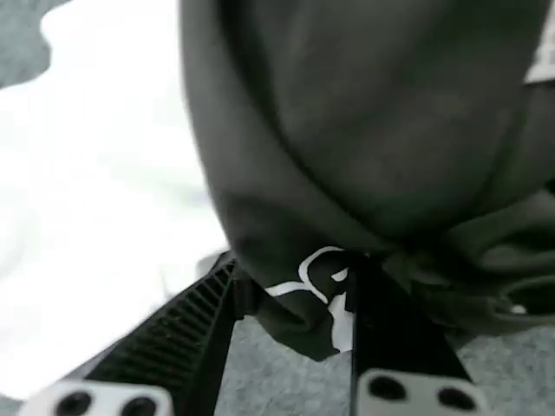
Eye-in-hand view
By what amount is the surface at 288,361 deeper than the surface at 114,393?
[1] 61.4cm
[2] 6.7cm
[3] 29.3cm
[4] 14.0cm
[2]
By what amount is the surface at 306,389 deeper than the surface at 230,304?
[1] 5.8cm
[2] 2.6cm
[3] 3.9cm
[2]
What's the depth to the surface at 536,393?
[1] 13.5cm
[2] 26.8cm
[3] 6.8cm
[4] 53.2cm
[1]
I want to know how far the surface at 303,401 is from the surface at 230,304.
[1] 0.6cm
[2] 1.2cm
[3] 2.6cm
[4] 5.5cm
[4]
